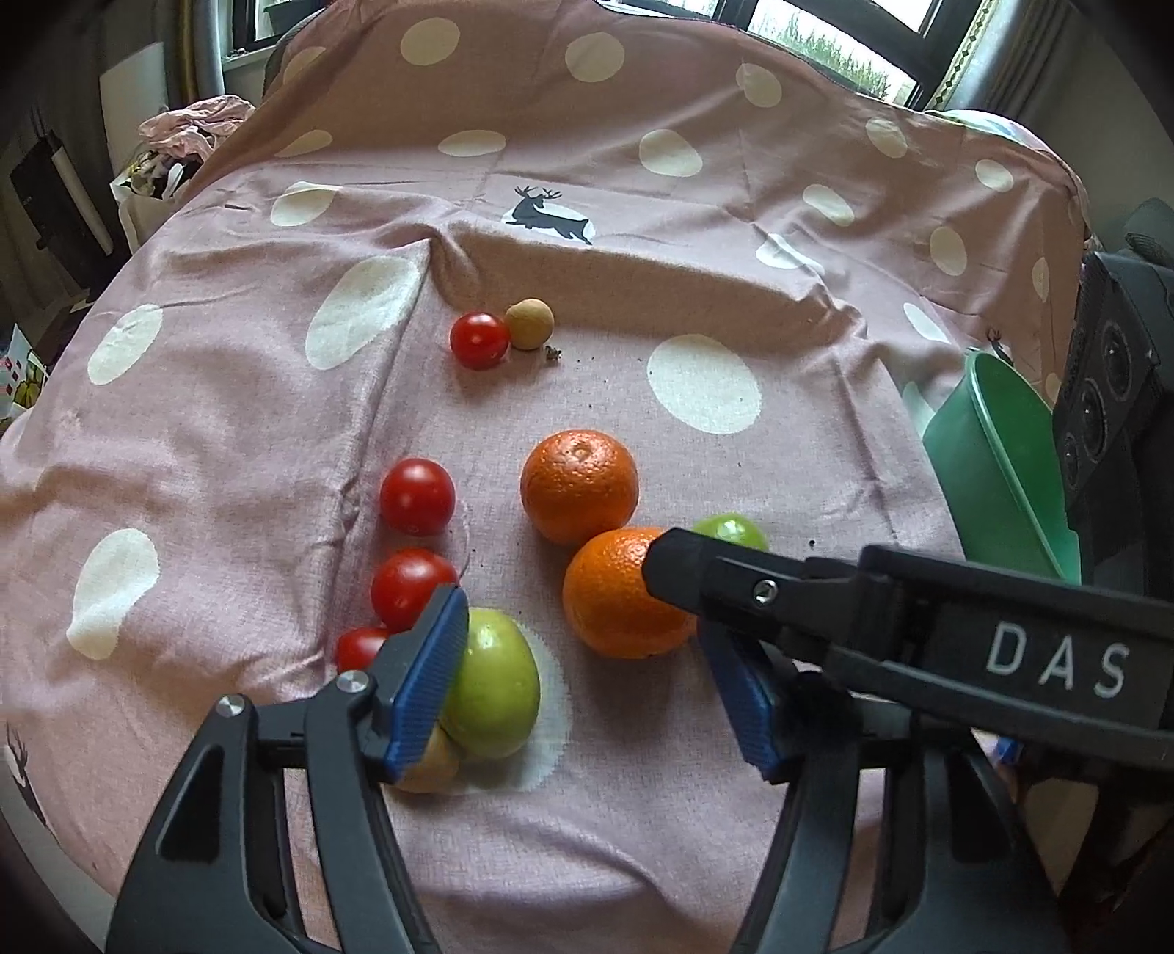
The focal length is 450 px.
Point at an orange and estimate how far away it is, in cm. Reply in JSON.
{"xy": [580, 488], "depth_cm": 14.6}
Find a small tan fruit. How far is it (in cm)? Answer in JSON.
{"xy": [532, 319], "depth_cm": 20.5}
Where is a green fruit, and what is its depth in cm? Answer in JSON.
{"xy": [491, 707], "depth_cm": 10.5}
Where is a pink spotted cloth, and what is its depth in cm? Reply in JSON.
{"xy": [768, 260], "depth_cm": 30.2}
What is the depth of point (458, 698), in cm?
10.5
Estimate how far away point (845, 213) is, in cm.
38.8
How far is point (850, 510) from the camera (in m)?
0.20
